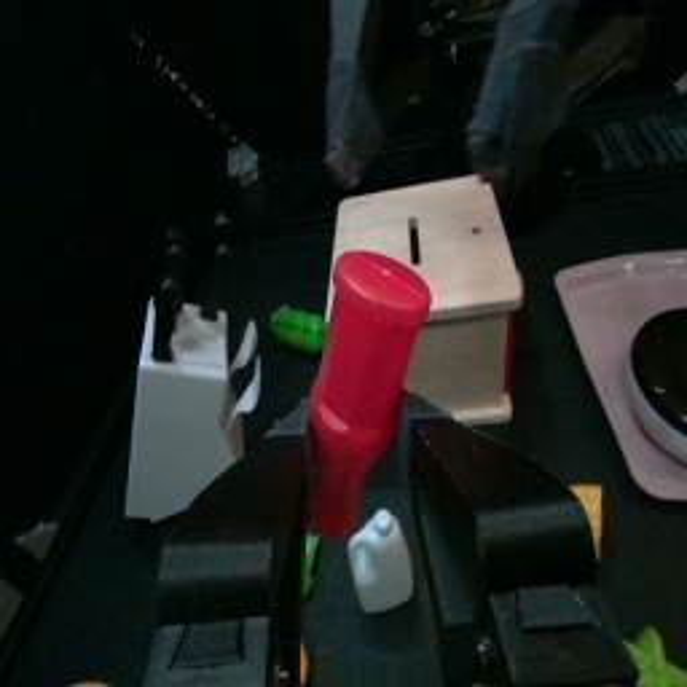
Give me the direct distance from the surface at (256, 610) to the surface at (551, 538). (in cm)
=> 5.1 centimetres.
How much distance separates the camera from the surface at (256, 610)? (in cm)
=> 6.9 centimetres.
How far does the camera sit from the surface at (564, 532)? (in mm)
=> 72 millimetres.
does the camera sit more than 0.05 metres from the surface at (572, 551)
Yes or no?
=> Yes.
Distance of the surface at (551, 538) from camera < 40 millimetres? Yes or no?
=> No.
